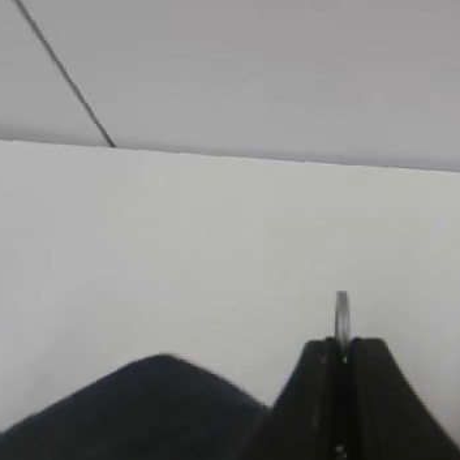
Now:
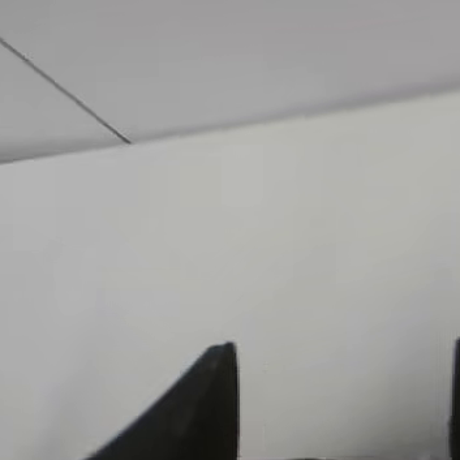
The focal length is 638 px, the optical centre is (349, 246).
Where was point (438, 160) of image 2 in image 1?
[414, 230]
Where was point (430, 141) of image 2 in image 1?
[407, 213]
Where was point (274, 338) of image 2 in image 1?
[257, 355]
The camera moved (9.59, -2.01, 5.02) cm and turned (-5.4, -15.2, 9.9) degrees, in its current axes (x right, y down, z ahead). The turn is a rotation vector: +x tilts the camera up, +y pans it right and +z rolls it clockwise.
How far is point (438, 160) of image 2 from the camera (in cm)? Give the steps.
In image 1: (414, 230)
Lens distortion: small
Without the rotation = (414, 230) rotated by (5.4, 15.2, -9.9) degrees = (585, 139)
Disparity in x = 585 - 438 = 147 px
Pixels from centre = 585 - 349 = 236 px
Depth = (focal length * move right - pixels from centre * move ahead) / disparity = (638 * 9.59 - 236 * 5.02) / 147 = (6118.42 - 1184.72) / 147 = 4933.7 / 147 = 33.6 cm
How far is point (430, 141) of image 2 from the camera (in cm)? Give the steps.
In image 1: (407, 213)
Lens distortion: small
Without the rotation = (407, 213) rotated by (5.4, 15.2, -9.9) degrees = (574, 123)
Disparity in x = 574 - 430 = 144 px
Pixels from centre = 574 - 349 = 225 px
Depth = (focal length * move right - pixels from centre * move ahead) / disparity = (638 * 9.59 - 225 * 5.02) / 144 = (6118.42 - 1129.5) / 144 = 4988.92 / 144 = 34.6 cm
